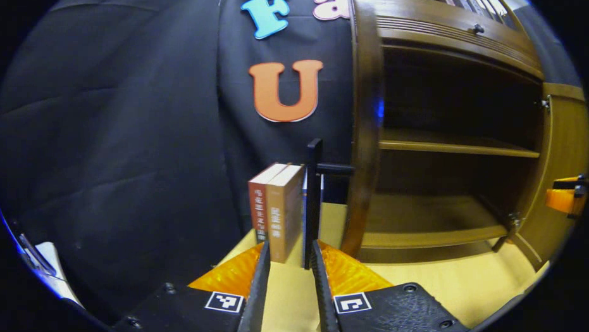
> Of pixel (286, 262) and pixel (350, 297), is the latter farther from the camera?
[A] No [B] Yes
[A]
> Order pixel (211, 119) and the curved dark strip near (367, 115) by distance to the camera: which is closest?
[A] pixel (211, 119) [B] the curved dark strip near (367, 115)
[B]
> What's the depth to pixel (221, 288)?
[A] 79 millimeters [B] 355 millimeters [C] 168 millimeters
[A]
